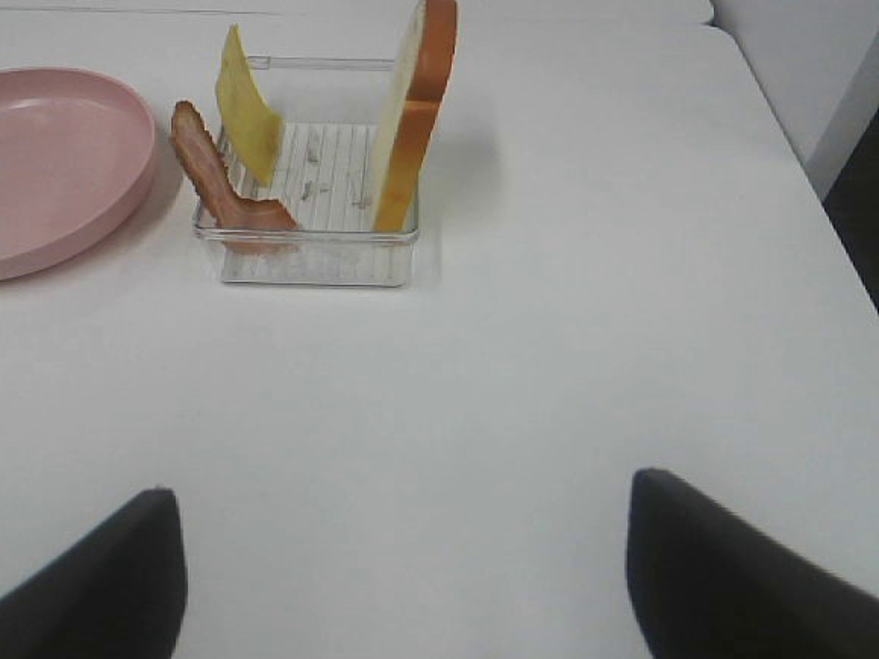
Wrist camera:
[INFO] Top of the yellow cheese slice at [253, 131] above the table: 0.07 m
